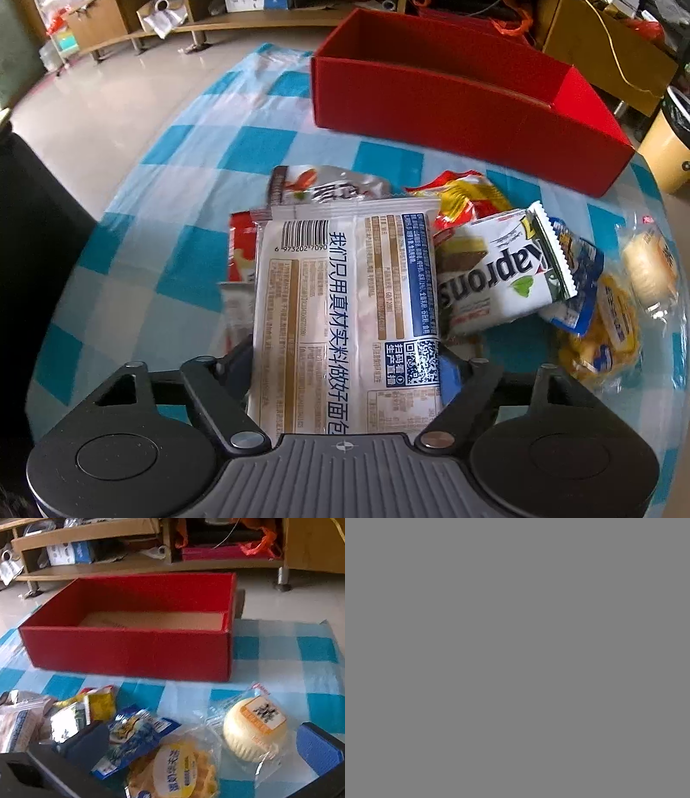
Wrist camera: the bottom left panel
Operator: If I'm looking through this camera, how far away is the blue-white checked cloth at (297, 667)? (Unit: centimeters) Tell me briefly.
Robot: The blue-white checked cloth at (297, 667) appears at a camera distance of 33.9 cm.
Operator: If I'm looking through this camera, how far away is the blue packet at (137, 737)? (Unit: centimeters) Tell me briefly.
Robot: The blue packet at (137, 737) appears at a camera distance of 25.2 cm.
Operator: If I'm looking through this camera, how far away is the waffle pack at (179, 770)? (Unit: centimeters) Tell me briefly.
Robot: The waffle pack at (179, 770) appears at a camera distance of 22.9 cm.
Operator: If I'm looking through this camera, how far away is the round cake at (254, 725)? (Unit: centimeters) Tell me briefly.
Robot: The round cake at (254, 725) appears at a camera distance of 23.5 cm.
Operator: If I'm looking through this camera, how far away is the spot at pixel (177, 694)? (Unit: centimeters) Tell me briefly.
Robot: The spot at pixel (177, 694) appears at a camera distance of 33.2 cm.
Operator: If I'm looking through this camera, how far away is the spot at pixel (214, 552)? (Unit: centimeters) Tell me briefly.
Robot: The spot at pixel (214, 552) appears at a camera distance of 93.6 cm.
